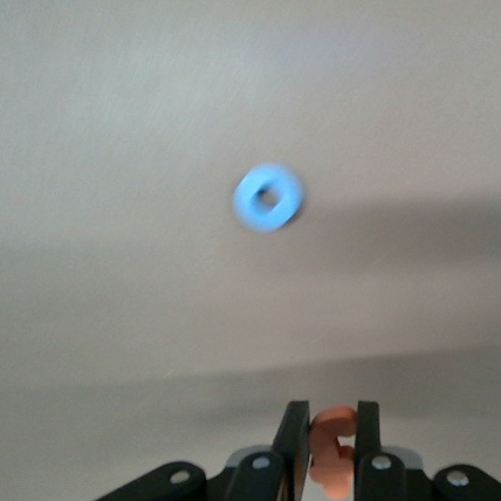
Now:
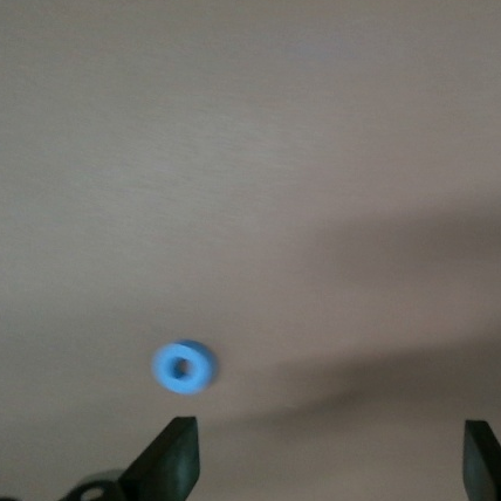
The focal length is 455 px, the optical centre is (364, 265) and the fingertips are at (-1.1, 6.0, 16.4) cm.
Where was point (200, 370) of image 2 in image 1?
[286, 200]
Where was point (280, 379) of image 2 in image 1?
[365, 219]
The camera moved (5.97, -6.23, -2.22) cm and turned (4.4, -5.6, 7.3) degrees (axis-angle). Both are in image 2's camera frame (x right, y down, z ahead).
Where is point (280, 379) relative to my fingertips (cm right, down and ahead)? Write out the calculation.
In image 1: (365, 219)
Lens distortion: small
With the camera's turn undone = (365, 219) rotated by (-4.4, 5.6, -7.3) degrees = (406, 251)
Parallax in y = 251 − 379 = -128 px
Pixels from centre = 251 − 265 = -14 px
Depth = (focal length × move down − pixels from centre × move ahead) / parallax = (455 × (-6.23) − (-14) × (-2.22)) / (-128) = (-2834.65 − 31.08) / (-128) = -2865.73 / (-128) = 22.4 cm
Right of the camera = (x − centre x) × depth / focal length = (280 − 364) × 22.4 / 455 = -4.1 cm
Down from the camera = (y − centre y) × depth / focal length = (379 − 265) × 22.4 / 455 = 5.6 cm
Offset = (right, down, depth) − fingertips = (-4.1, 5.6, 22.4) − (-1.1, 6.0, 16.4) = (-3.0, -0.4, 6.0) cm
Between the fingers? no
